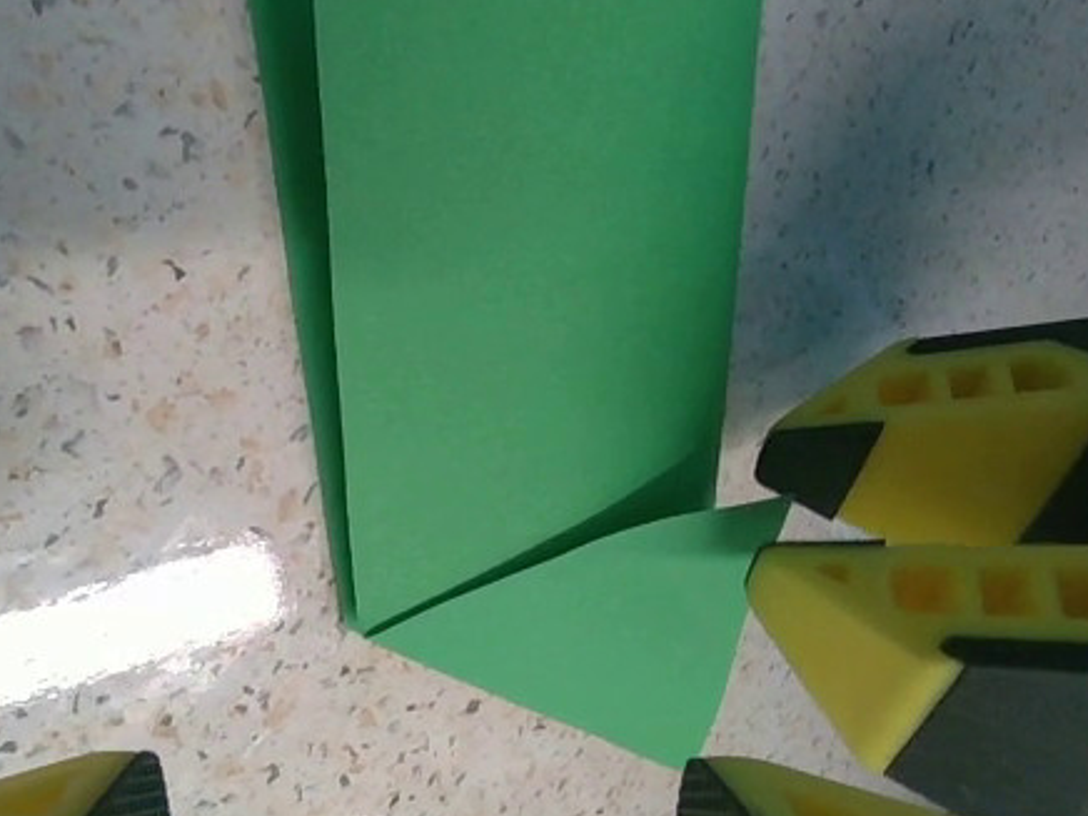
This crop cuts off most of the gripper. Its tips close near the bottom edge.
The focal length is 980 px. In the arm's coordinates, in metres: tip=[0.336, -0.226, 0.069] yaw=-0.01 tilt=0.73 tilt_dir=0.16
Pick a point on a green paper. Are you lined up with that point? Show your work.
Green paper: pixel (610, 640)
Spot straight below the gripper: (144, 584)
Error right in the picture: about 0.095 m
Error up in the picture: about -0.043 m
Picture right, in the arm's axes = (cos(yaw), sin(yaw)) = (cos(-0.01), sin(-0.01)) = (1.000, -0.010)
Picture up, in the arm's axes = (-sin(yaw), cos(yaw)) = (0.010, 1.000)
Move = error right * picture right + error up * picture up = 0.095 * (1.000, -0.010) + (-0.043) * (0.010, 1.000) = (0.095, -0.044) m
New position = tip + move = (0.336, -0.226) + (0.095, -0.044) = (0.431, -0.270) m
Distance to move = sqrt(0.095^2 + (-0.044)^2) = 0.105 m
Lined up (within 0.02 m)? 0.105 >= 0.02, so no
